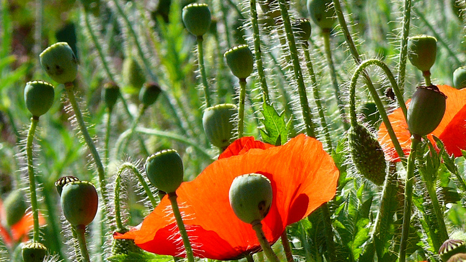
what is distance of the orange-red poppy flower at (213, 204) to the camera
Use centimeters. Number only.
51.4
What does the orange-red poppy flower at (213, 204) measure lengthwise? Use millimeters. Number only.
73
